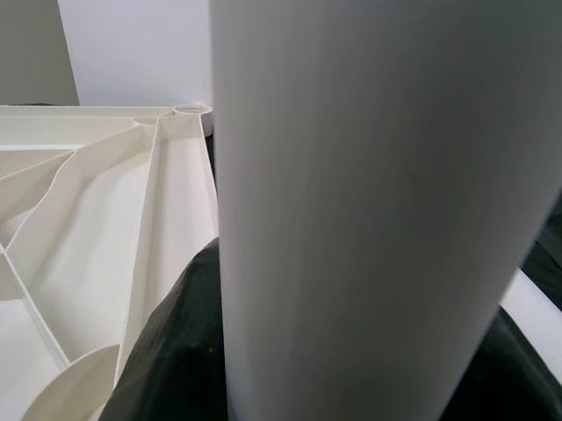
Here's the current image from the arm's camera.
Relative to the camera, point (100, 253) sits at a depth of 23.8 cm.
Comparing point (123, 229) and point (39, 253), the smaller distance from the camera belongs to point (39, 253).
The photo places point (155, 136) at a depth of 42.8 cm.
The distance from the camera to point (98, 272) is 22.1 cm.
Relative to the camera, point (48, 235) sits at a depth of 24.2 cm.
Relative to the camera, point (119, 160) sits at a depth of 38.5 cm.
